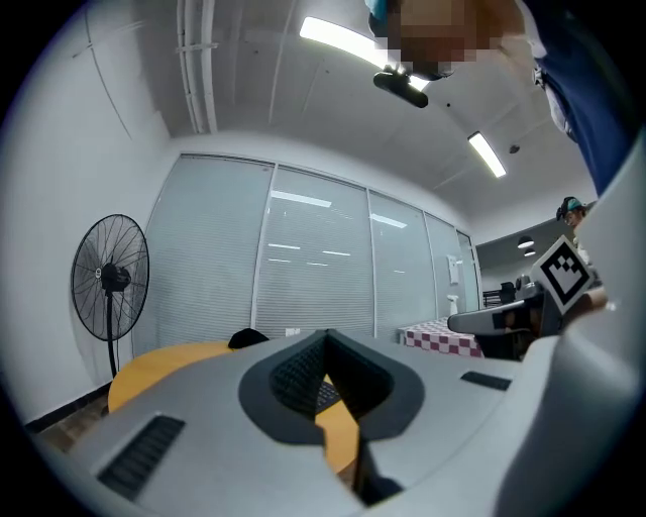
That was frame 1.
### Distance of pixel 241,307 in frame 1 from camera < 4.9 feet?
Yes

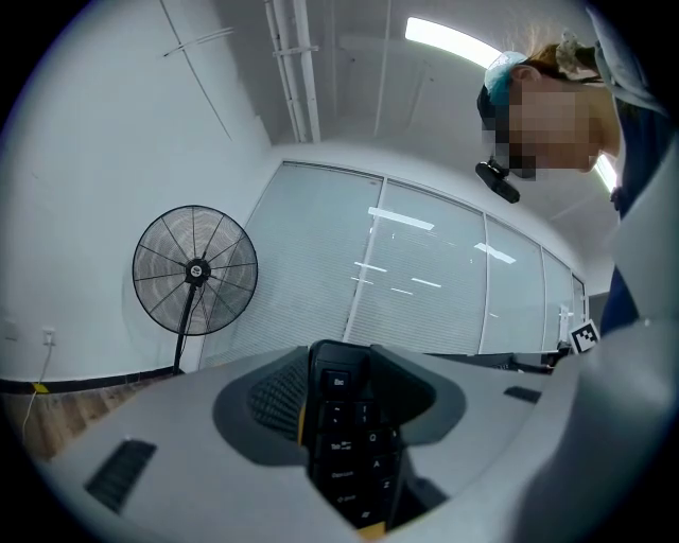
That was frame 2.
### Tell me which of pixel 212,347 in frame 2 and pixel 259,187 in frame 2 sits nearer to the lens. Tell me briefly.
Pixel 212,347 in frame 2 is the nearer one.

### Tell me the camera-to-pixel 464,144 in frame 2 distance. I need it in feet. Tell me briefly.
Approximately 4.5 feet.

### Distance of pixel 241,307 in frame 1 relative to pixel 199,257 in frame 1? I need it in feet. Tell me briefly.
They're about 1.8 feet apart.

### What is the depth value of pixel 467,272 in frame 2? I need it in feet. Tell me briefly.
About 3.6 feet.

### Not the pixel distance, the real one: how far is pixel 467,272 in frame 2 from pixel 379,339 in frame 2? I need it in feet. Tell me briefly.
~2.9 feet

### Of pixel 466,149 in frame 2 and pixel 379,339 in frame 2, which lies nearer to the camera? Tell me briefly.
It's pixel 379,339 in frame 2.

